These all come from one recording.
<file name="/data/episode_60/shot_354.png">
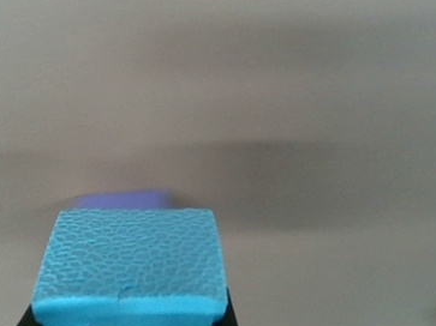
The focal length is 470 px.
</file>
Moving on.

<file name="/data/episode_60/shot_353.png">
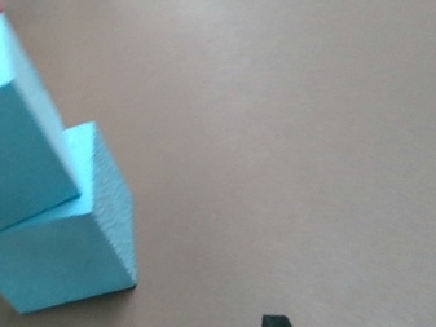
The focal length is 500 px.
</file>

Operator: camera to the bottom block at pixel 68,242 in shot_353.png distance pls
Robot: roughly 21.6 centimeters
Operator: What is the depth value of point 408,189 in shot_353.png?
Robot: roughly 25.1 centimeters
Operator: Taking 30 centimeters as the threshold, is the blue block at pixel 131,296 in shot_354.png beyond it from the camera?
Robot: no
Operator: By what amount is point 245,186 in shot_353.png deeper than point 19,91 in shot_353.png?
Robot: roughly 10.7 centimeters
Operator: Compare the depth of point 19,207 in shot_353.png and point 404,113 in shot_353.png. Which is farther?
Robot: point 404,113 in shot_353.png
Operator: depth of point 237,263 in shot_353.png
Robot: roughly 24.2 centimeters
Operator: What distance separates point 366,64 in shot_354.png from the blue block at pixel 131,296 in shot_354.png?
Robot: roughly 25.7 centimeters
